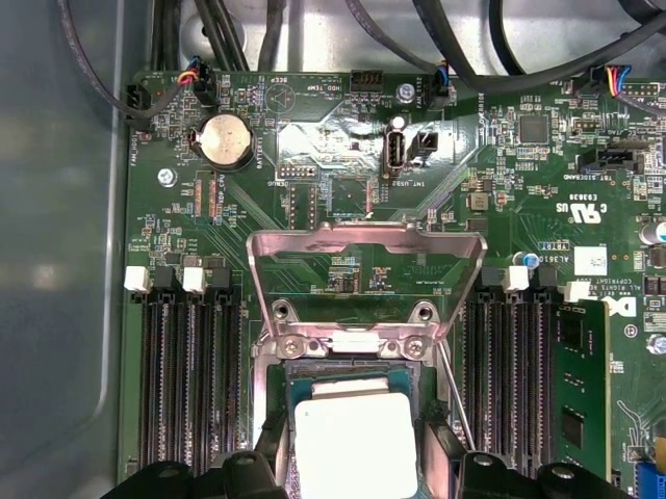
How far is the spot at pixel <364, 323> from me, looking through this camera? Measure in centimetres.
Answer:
16.3
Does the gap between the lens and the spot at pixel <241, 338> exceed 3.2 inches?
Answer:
Yes
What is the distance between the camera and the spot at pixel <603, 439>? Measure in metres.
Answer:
0.130
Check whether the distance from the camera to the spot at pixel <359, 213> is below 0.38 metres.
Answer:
Yes
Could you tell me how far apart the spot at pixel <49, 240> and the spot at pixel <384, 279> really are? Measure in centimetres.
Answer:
11.5
